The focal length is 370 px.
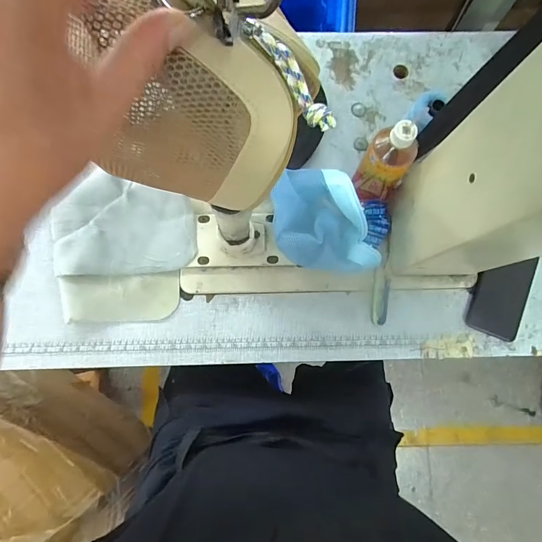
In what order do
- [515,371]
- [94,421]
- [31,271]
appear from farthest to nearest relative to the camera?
[515,371]
[94,421]
[31,271]

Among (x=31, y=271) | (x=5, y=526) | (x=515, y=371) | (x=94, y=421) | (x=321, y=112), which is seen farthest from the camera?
(x=515, y=371)

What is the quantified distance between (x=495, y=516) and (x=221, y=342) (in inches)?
41.90

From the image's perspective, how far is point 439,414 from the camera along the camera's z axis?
1.313 m

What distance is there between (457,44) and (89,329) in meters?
0.841

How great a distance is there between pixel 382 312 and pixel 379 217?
0.162m

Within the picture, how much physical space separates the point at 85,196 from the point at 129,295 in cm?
17.9

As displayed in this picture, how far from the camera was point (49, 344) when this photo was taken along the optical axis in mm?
607

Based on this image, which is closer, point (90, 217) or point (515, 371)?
point (90, 217)

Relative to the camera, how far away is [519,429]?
1302 mm

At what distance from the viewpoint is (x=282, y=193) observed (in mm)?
562

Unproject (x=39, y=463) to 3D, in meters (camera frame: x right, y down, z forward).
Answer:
(-0.388, 0.323, 0.614)

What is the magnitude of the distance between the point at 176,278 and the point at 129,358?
0.501 feet

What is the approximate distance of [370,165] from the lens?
1.764ft

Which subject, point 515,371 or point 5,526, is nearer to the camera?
point 5,526

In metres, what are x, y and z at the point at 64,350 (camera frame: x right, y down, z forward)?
(-0.337, 0.129, 0.596)

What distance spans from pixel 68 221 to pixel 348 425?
0.603 metres

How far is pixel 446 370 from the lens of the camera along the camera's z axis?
55.06 inches

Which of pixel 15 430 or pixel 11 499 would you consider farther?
pixel 15 430

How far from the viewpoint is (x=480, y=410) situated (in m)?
1.335

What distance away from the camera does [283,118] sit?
208mm

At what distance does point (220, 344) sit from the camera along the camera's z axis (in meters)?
0.609

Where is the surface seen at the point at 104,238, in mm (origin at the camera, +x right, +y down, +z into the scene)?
(-274, -53, 602)
